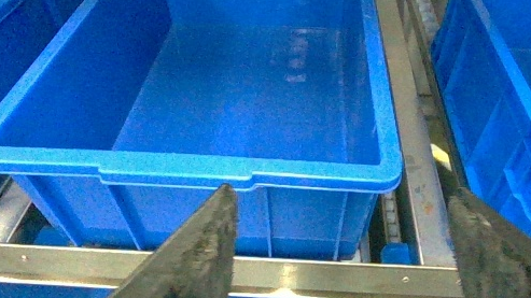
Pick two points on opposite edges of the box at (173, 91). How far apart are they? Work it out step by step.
Physical size ≈ 34.2 cm
Edge pixels: (15, 85), (392, 100)
Size in pixels = √((392 - 15)² + (100 - 85)²) = 377 px
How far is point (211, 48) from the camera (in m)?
0.720
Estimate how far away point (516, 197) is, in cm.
39.4
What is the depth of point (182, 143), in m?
0.559
